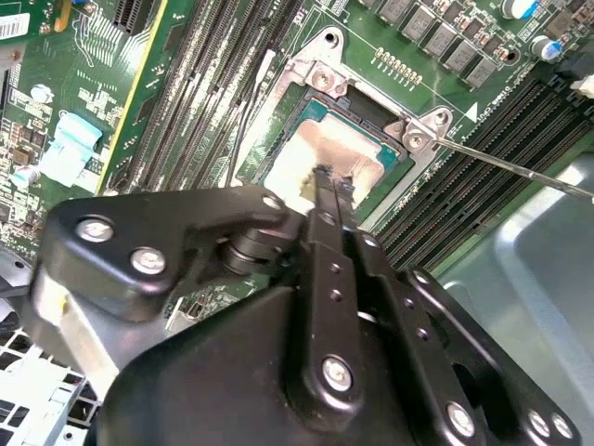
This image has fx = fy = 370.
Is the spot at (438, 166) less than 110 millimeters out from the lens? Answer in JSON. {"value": false}
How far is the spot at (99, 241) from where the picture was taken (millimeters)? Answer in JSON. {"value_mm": 68}
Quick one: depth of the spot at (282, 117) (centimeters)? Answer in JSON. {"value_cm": 15.6}
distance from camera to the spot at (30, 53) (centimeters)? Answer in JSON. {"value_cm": 14.7}
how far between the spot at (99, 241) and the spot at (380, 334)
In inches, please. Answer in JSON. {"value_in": 2.5}
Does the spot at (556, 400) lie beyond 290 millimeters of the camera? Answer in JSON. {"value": false}
